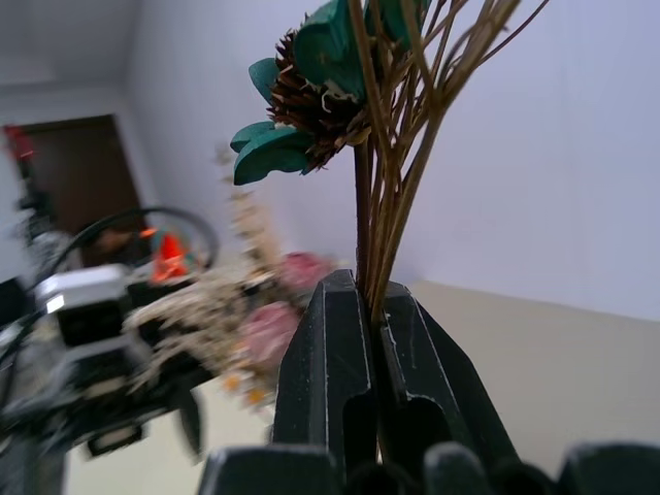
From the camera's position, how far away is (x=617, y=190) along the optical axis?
0.562 meters

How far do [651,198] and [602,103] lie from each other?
0.466 ft

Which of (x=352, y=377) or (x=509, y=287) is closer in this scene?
(x=352, y=377)

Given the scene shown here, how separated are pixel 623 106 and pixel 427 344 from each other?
2.047 ft

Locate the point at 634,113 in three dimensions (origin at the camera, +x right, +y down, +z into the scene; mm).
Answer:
(399, -172, 519)

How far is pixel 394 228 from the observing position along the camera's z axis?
0.077 meters

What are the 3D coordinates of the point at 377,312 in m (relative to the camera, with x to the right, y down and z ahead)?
(0.010, 0.012, 0.076)

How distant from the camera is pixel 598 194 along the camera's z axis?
0.585m

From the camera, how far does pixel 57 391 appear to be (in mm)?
249

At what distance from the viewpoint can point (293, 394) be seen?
6.1 centimetres

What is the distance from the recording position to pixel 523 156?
666 millimetres

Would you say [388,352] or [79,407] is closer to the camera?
[388,352]

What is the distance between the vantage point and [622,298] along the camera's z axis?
0.595 metres

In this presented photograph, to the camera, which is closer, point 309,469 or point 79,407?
point 309,469

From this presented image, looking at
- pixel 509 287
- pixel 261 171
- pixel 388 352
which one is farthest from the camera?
pixel 509 287

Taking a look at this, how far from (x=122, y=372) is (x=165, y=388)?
3.2cm

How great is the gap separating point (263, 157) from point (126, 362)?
0.233 meters

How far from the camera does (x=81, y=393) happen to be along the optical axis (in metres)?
0.254

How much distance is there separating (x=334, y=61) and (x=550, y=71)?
650 mm

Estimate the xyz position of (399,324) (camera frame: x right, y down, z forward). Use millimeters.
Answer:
(13, 14, 72)

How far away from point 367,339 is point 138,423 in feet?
0.877

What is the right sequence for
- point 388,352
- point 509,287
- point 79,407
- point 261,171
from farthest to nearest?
1. point 509,287
2. point 79,407
3. point 261,171
4. point 388,352

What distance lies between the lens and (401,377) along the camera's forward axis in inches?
2.54
